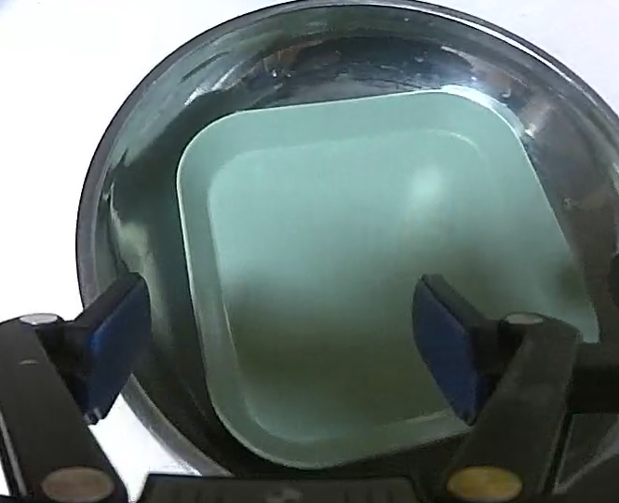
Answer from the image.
- the steel bowl located at column 598, row 106 observed depth (cm): 25.8
- the counter located at column 2, row 181 observed depth (cm): 25.5
- point column 398, row 379 observed depth (cm): 23.2
